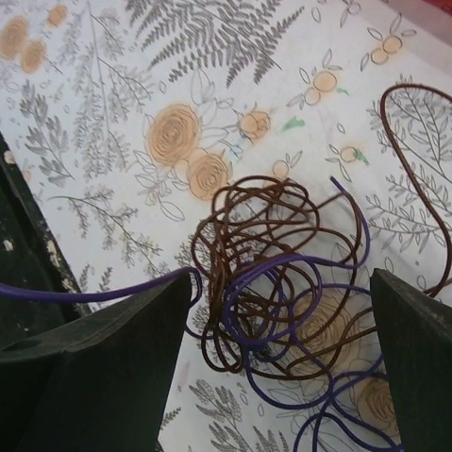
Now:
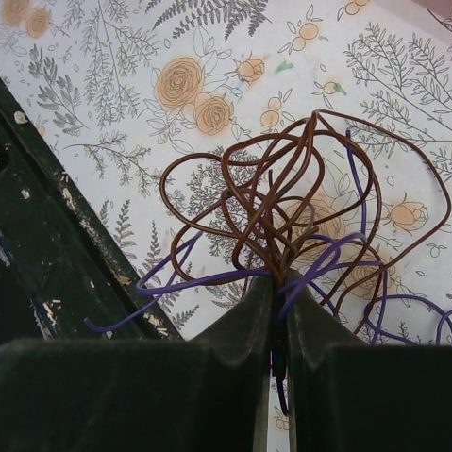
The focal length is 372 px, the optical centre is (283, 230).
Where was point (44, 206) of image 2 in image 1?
[25, 261]
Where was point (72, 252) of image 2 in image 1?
[49, 319]
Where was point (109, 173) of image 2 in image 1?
[93, 233]
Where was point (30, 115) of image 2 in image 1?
[17, 158]
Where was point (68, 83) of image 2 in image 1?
[57, 125]
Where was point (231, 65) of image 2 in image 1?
[232, 117]
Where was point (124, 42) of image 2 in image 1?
[117, 83]
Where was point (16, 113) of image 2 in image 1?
[6, 152]
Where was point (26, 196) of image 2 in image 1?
[9, 248]
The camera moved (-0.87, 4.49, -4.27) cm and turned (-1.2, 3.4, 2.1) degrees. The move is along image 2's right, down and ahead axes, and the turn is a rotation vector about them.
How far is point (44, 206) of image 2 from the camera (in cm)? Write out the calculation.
Match in image 1: (25, 261)
Lens distortion: small
Without the rotation = (25, 261) rotated by (1.2, -3.4, -2.1) degrees = (-7, 265)
Parallax in y = 265 − 206 = 59 px
Pixels from centre = 265 − 230 = 35 px
Depth = (focal length × move down − pixels from centre × move ahead) / parallax = (372 × 4.49 − 35 × (-4.27)) / 59 = (1670.28 − (-149.45)) / 59 = 1819.73 / 59 = 30.8 cm
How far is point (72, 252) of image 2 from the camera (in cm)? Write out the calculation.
Match in image 1: (49, 319)
Lens distortion: small
Without the rotation = (49, 319) rotated by (1.2, -3.4, -2.1) degrees = (22, 323)
Parallax in y = 323 − 252 = 71 px
Pixels from centre = 323 − 230 = 93 px
Depth = (focal length × move down − pixels from centre × move ahead) / parallax = (372 × 4.49 − 93 × (-4.27)) / 71 = (1670.28 − (-397.11)) / 71 = 2067.39 / 71 = 29.1 cm
